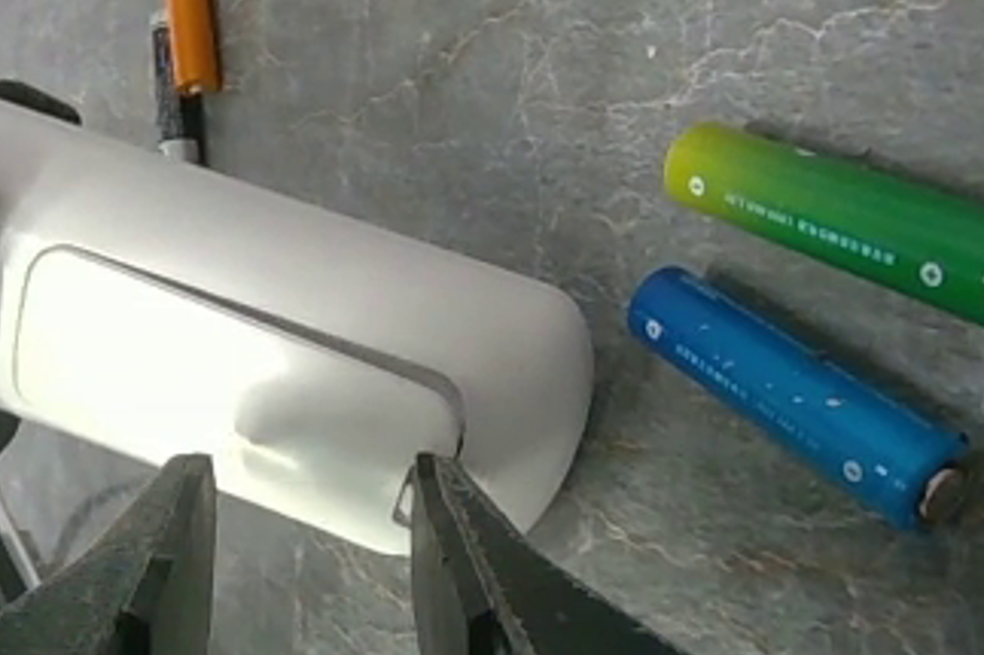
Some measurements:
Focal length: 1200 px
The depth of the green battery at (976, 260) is 0.104 metres.
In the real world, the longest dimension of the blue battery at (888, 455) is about 0.042 metres.
